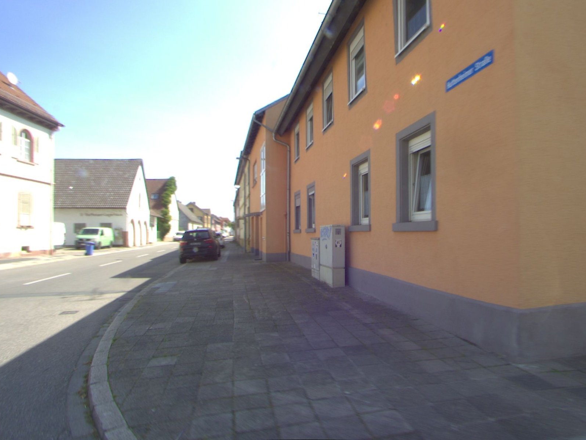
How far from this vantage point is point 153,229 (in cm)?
5718

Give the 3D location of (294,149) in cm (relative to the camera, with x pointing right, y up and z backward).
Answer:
(8, 292, -1561)

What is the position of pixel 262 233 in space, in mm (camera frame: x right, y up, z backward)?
(-1586, -645, -18666)

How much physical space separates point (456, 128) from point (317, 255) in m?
5.65

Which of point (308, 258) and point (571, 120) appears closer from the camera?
point (571, 120)

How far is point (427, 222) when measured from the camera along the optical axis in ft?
17.8

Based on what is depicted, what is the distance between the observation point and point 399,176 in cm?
618

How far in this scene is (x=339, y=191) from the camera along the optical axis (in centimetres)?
945

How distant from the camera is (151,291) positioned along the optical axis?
880 centimetres

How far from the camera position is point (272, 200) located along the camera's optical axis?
1640 centimetres

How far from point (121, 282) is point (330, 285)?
23.0ft

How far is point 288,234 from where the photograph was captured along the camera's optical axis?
16.3 metres

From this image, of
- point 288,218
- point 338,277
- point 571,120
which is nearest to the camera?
point 571,120

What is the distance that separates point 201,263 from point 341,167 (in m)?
10.2

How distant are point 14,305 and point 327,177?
8044 millimetres

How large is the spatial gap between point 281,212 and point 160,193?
5412 cm

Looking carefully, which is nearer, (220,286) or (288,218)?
(220,286)

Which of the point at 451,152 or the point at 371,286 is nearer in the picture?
the point at 451,152

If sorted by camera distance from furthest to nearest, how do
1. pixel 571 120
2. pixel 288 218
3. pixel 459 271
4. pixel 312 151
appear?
pixel 288 218 > pixel 312 151 > pixel 459 271 > pixel 571 120

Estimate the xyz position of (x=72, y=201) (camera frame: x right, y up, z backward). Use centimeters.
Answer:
(-2274, 179, -3806)

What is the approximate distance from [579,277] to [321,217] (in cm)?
776

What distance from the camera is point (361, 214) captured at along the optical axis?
852 centimetres

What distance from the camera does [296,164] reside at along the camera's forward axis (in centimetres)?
1513
